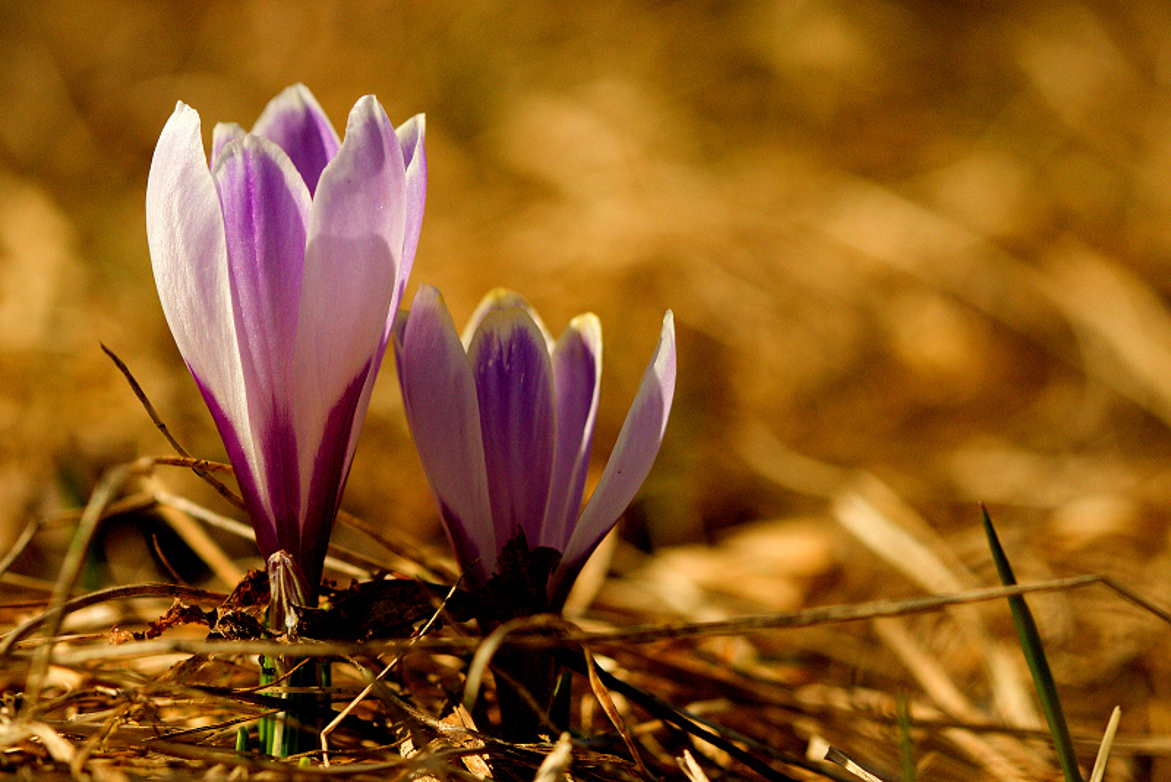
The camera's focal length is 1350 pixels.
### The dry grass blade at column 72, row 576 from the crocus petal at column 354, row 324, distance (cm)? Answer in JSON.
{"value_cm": 3.1}

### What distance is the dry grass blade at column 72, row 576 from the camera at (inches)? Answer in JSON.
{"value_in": 4.4}

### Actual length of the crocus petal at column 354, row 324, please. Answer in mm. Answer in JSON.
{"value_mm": 40}

